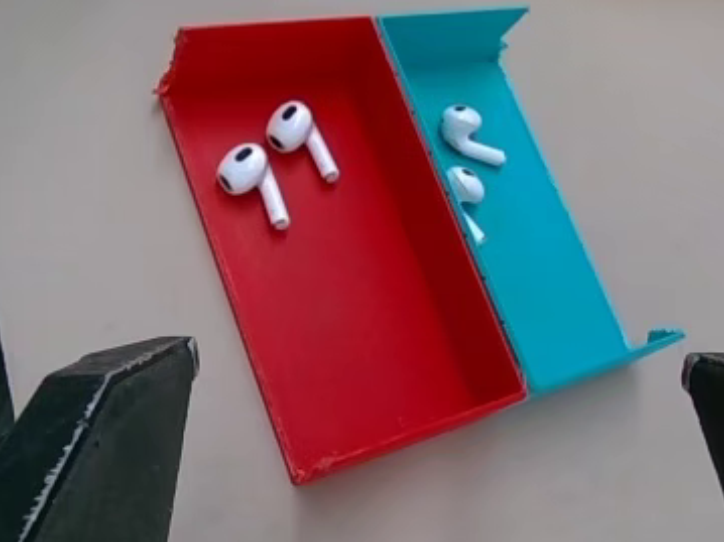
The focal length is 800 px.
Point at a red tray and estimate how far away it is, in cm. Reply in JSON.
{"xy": [368, 321], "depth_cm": 27.4}
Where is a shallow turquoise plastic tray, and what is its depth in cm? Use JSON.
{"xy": [559, 321], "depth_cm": 30.2}
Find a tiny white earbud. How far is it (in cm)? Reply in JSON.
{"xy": [247, 168], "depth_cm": 26.4}
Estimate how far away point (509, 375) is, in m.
0.26
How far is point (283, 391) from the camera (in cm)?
25.4
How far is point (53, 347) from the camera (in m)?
0.23
